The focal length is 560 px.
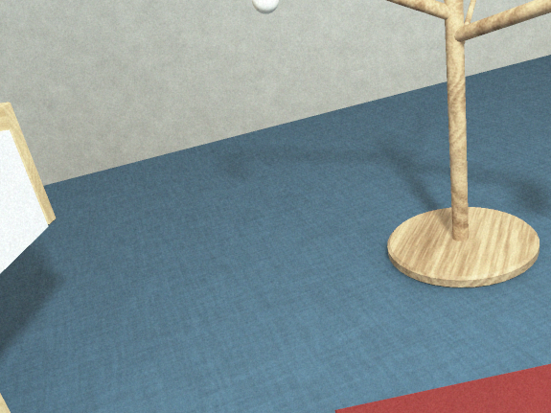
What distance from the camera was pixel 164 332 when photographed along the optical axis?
54.9cm

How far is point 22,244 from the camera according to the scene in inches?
18.16

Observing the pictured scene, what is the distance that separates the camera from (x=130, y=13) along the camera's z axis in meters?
2.669

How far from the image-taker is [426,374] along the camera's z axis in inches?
16.96

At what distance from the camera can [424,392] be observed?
330 mm
